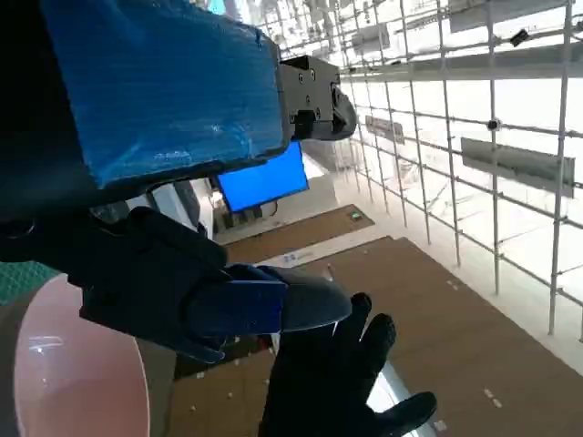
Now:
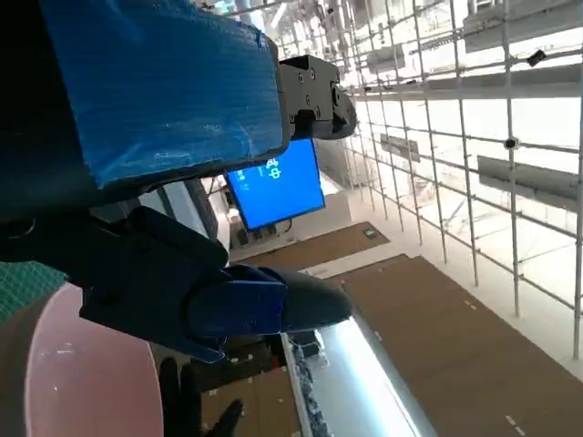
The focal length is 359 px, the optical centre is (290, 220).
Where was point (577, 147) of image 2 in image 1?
[556, 128]
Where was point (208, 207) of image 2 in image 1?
[189, 190]
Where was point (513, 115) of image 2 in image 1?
[496, 96]
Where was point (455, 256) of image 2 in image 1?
[439, 237]
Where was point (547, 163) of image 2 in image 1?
[528, 144]
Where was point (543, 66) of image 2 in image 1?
[526, 47]
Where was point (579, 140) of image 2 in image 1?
[559, 121]
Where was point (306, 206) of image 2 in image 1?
[290, 188]
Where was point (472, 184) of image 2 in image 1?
[455, 166]
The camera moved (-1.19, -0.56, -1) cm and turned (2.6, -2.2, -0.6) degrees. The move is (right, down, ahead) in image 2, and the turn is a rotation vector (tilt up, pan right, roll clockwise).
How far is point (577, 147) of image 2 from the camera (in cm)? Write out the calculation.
Match in image 1: (556, 128)
Lens distortion: small
Without the rotation = (556, 128) rotated by (-2.6, 2.2, 0.6) degrees = (576, 146)
Disparity in x = 576 - 577 = -1 px, too small to triangulate
Depth by eye ≈ 225.2 cm
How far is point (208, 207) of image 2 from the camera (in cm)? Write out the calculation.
Match in image 1: (189, 190)
Lens distortion: small
Without the rotation = (189, 190) rotated by (-2.6, 2.2, 0.6) degrees = (204, 206)
Disparity in x = 204 - 208 = -4 px, too small to triangulate
Depth by eye ≈ 130.8 cm
